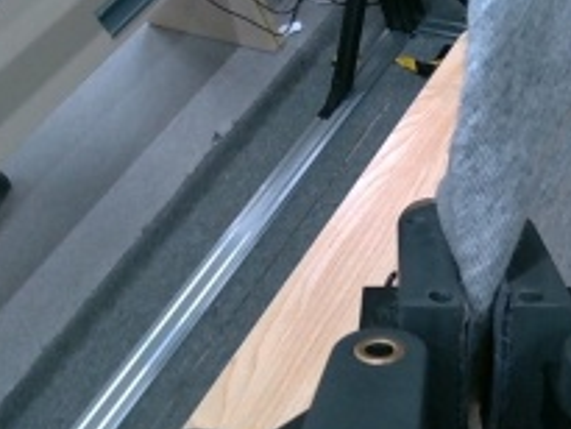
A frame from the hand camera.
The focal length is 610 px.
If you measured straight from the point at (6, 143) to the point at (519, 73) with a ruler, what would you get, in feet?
4.5 ft.
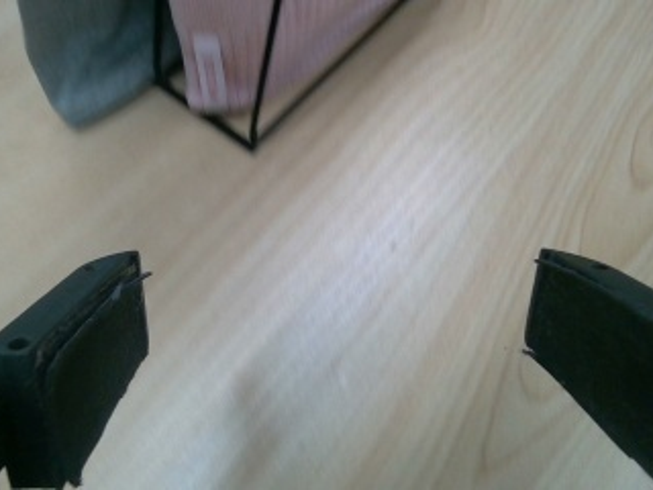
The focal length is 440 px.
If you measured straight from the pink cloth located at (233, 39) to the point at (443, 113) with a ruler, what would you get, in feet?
0.3 ft.
